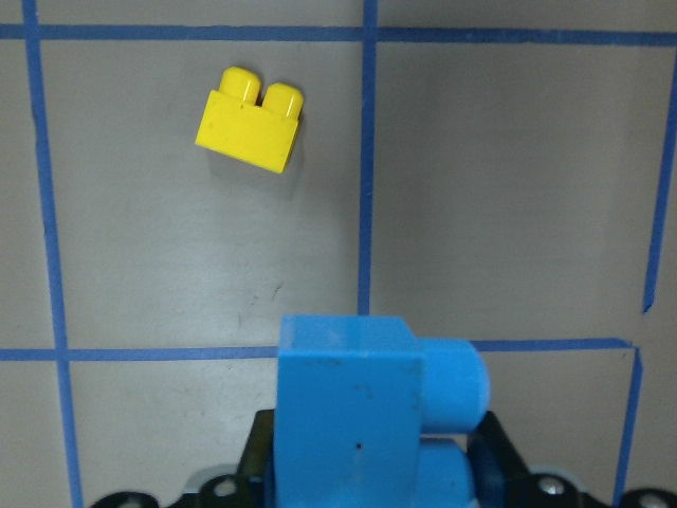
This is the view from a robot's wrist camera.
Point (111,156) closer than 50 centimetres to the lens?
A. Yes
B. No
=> A
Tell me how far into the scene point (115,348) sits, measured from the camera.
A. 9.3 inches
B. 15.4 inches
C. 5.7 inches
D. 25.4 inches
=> B
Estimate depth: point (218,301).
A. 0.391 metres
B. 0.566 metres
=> A
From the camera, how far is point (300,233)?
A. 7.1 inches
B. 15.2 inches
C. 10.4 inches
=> B
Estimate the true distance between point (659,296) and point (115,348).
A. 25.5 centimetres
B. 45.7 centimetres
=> B
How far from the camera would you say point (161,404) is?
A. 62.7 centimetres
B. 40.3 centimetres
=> B
